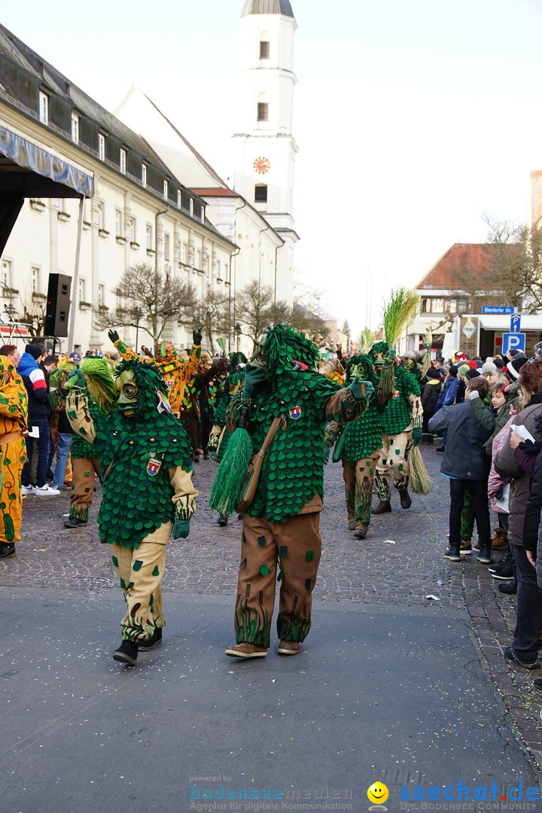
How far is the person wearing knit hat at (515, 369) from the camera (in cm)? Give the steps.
Edge pixels: (522, 356), (509, 383)
Real size ≈ 27.5 cm
Size in the image = √((522 − 509)² + (383 − 356)²) = 30 px
Focal length ≈ 840 px
Depth = focal length × real size / size in the image = 840 × 27.5 / 30 = 770.0 cm
